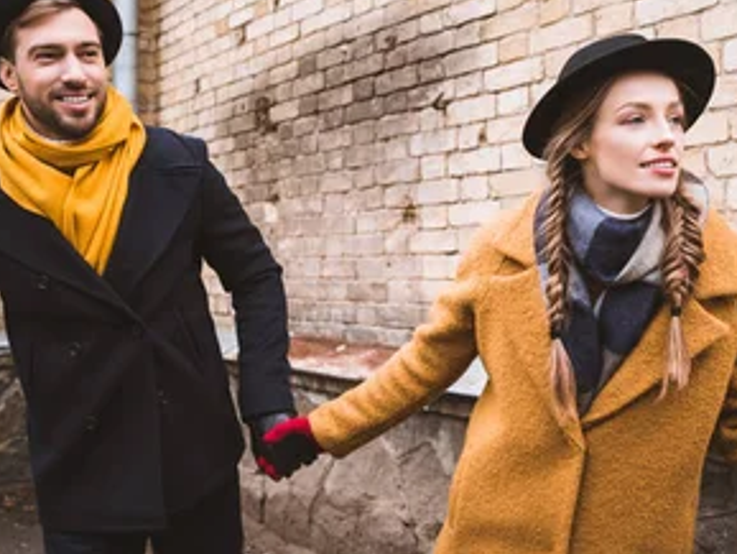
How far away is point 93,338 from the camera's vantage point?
7.01 ft

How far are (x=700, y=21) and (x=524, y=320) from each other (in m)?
1.73

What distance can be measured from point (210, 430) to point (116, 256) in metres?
0.49

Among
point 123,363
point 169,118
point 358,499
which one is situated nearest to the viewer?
point 123,363

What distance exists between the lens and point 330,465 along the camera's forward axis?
4145mm

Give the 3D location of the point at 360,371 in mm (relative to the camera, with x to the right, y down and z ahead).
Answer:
(-30, 389, 3778)

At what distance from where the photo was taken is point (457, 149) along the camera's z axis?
3887mm

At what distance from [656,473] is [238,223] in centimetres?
125

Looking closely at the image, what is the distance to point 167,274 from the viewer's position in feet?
7.23

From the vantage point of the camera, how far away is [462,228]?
387cm

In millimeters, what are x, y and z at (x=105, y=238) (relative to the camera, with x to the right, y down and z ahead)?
(-621, -94, 2121)

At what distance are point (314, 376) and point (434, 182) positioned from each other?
1033 mm

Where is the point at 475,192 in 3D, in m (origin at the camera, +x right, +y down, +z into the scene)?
(0.46, -0.36, 3.79)

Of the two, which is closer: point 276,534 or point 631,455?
point 631,455

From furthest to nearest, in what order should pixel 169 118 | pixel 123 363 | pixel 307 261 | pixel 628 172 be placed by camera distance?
pixel 169 118 > pixel 307 261 > pixel 123 363 > pixel 628 172

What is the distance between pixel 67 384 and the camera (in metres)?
2.14

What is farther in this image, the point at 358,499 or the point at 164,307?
the point at 358,499

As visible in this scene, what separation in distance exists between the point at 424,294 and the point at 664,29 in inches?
64.4

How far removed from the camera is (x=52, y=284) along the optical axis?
211 centimetres

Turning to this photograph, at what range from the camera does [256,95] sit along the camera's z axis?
5244 mm

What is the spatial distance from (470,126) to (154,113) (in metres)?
3.24

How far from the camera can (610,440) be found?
1.67 meters
